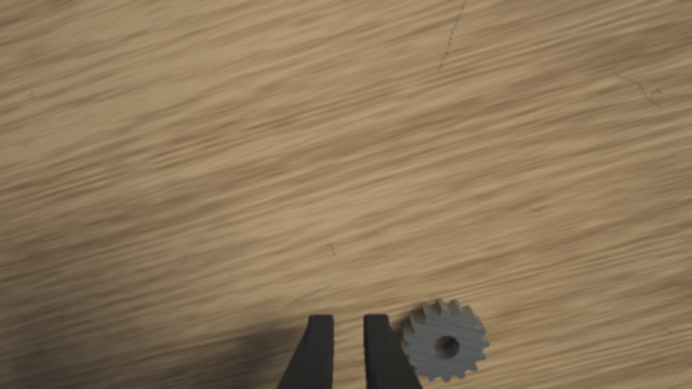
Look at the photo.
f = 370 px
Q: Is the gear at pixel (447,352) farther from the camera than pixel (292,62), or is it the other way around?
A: Farther: the gear at pixel (447,352)
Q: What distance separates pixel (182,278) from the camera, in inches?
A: Its depth is about 5 in.
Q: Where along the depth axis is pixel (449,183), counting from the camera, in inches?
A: Roughly 5 in.
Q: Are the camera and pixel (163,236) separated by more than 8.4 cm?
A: Yes
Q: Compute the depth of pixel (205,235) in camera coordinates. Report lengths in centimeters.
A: 12 cm or so.
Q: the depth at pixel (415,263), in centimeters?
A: It's about 12 cm away.
